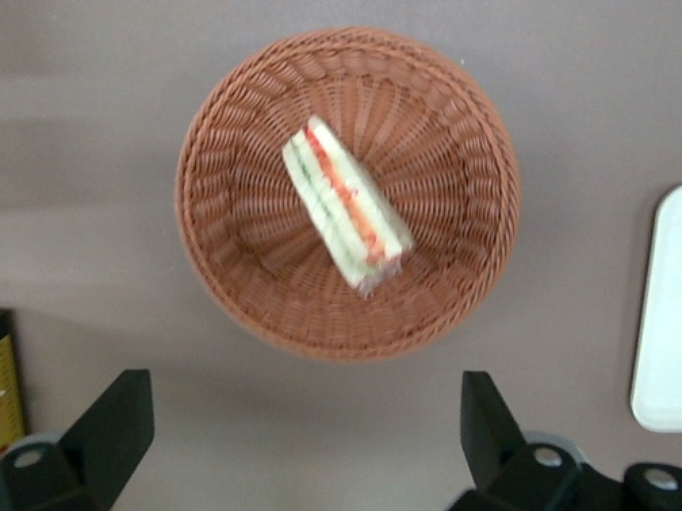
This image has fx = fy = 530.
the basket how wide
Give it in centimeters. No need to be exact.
~29 centimeters
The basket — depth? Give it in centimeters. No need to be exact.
~46 centimeters
